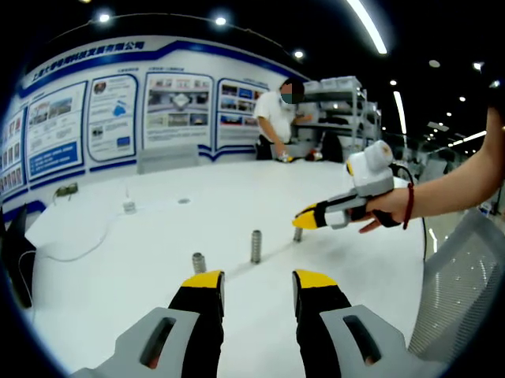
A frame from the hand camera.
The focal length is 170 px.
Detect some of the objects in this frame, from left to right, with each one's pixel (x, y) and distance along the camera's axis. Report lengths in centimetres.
- small white device: [129, 204]; 35.0 cm
- grey mesh chair: [149, 161]; 90.9 cm
- metal spring: [199, 264]; 17.6 cm
- metal spring: [256, 235]; 23.4 cm
- metal spring: [297, 236]; 31.1 cm

